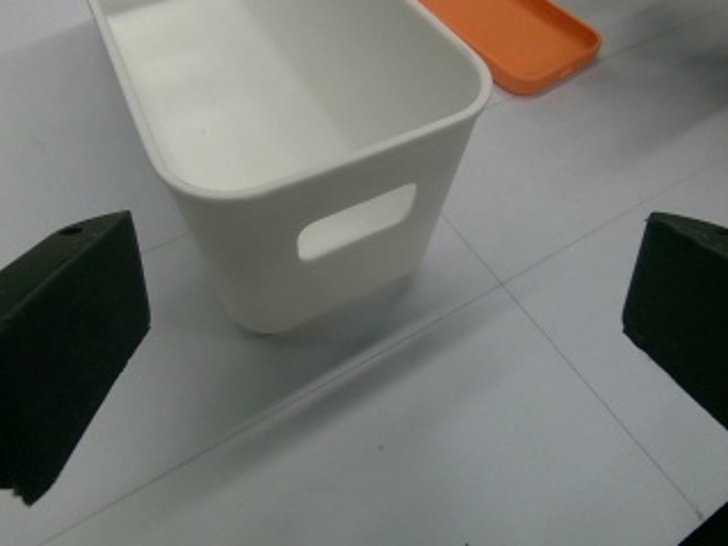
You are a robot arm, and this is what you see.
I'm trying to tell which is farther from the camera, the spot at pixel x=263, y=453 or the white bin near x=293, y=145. the white bin near x=293, y=145
